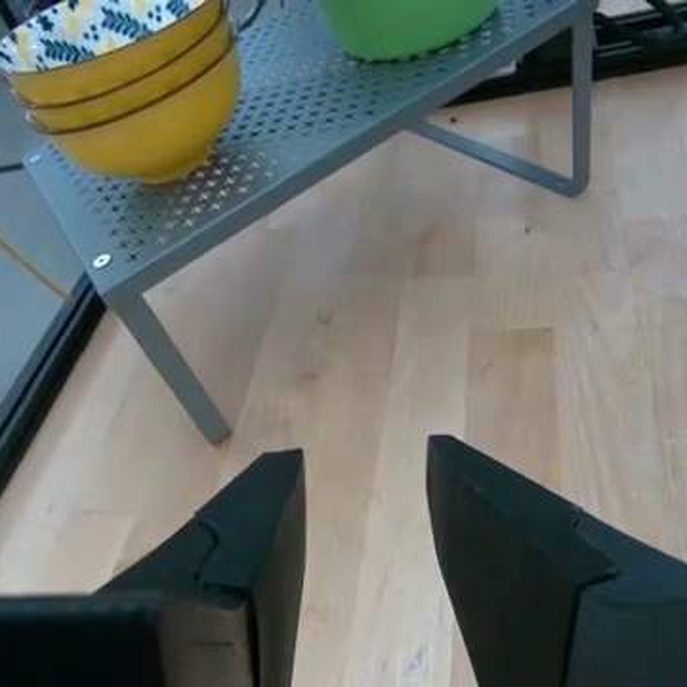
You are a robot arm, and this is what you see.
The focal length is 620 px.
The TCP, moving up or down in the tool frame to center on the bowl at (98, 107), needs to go 63 millimetres up.
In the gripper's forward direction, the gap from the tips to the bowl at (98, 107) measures 199 millimetres.
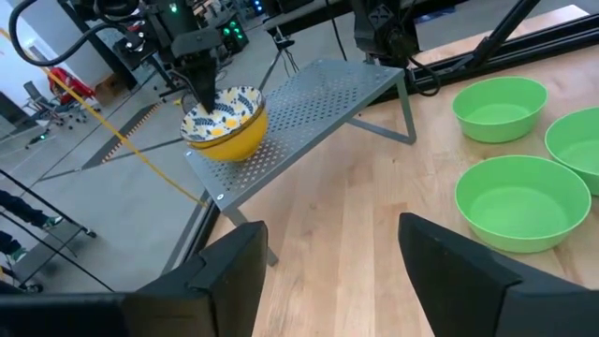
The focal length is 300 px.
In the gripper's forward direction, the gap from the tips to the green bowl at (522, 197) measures 233 millimetres.
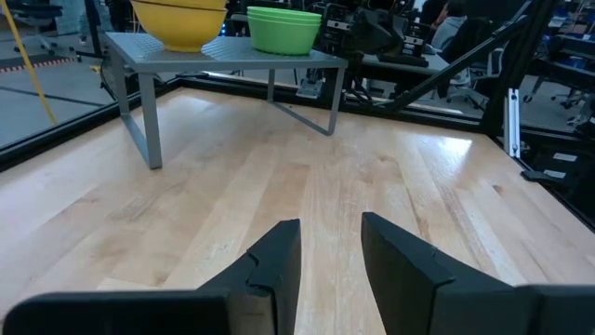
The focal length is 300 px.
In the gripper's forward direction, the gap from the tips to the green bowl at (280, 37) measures 385 millimetres.
